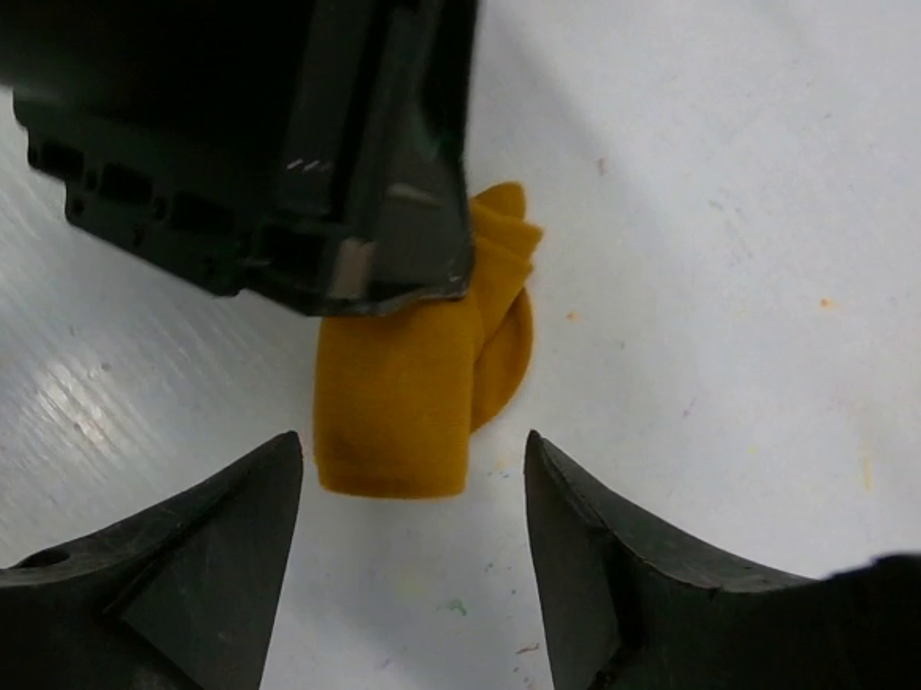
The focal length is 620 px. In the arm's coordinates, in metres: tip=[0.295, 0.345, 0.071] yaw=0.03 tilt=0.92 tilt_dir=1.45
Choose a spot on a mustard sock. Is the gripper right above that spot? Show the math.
Mustard sock: pixel (410, 378)
Where the gripper would land: (396, 443)
Error right in the picture: about 0.004 m
Error up in the picture: about 0.018 m
Picture right, in the arm's axes = (cos(yaw), sin(yaw)) = (cos(0.03), sin(0.03)) = (1.000, 0.030)
Picture up, in the arm's axes = (-sin(yaw), cos(yaw)) = (-0.030, 1.000)
Move = error right * picture right + error up * picture up = 0.004 * (1.000, 0.030) + 0.018 * (-0.030, 1.000) = (0.003, 0.018) m
Goal = tip + move = (0.295, 0.345) + (0.003, 0.018) = (0.298, 0.363) m
Length of the move = sqrt(0.003^2 + 0.018^2) = 0.018 m
Lined up (within 0.02 m)? 0.018 < 0.02, so yes
